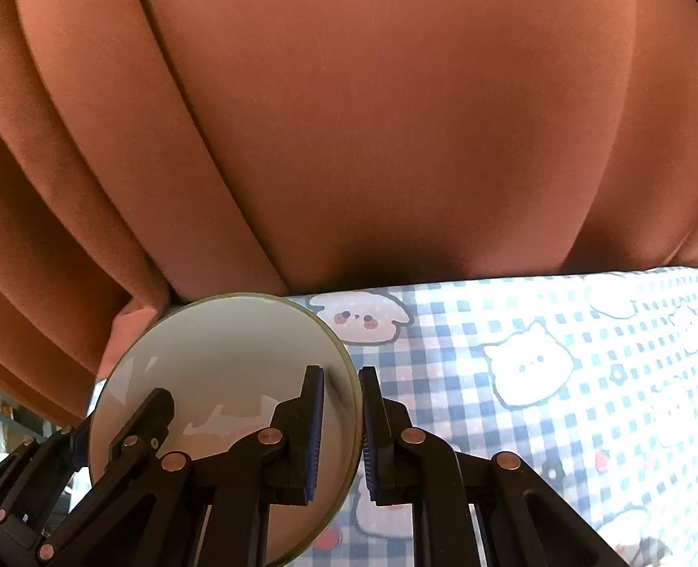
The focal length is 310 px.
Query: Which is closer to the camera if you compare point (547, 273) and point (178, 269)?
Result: point (178, 269)
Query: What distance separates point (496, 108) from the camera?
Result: 176 millimeters
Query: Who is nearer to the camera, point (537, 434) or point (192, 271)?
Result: point (537, 434)
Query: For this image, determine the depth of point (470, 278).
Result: 333 millimeters
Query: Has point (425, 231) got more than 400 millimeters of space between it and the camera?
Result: no
